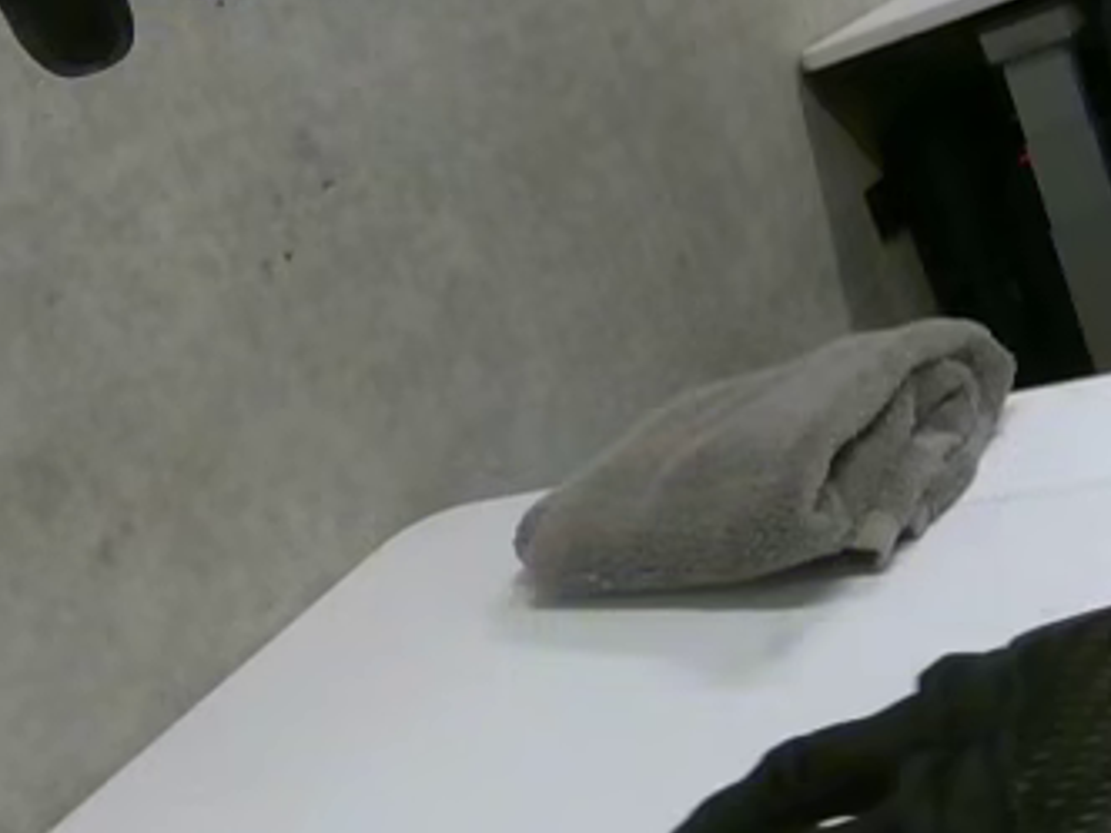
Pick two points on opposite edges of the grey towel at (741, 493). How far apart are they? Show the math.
True span ~ 25.6 cm
Opposite edges: (526, 570), (1005, 400)
Apparent span = sqrt((1005 - 526)**2 + (570 - 400)**2) = 508 px
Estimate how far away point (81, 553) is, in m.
0.734
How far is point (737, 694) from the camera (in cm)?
52.7
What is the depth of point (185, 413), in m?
0.811
